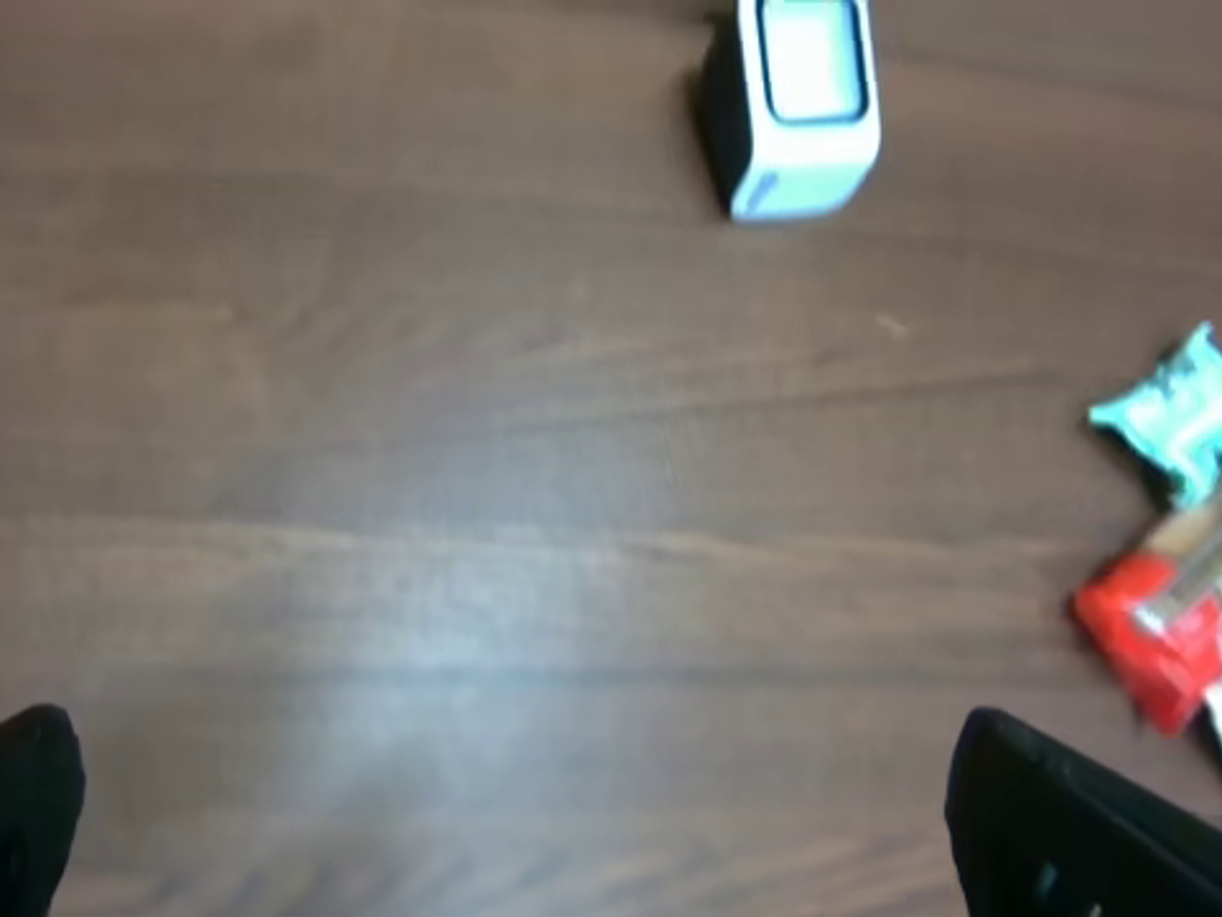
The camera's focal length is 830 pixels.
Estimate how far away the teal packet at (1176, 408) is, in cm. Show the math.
Actual span ≈ 7.1 cm
Edge pixels: (1152, 375), (1220, 467)
Span in pixels = sqrt((1220 - 1152)^2 + (467 - 375)^2) = 114 px
Depth = focal length * actual span / span in pixels = 830 * 7.1 / 114 = 51.7 cm
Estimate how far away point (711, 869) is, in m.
0.414
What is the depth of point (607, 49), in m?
0.564
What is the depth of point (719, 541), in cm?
46.9
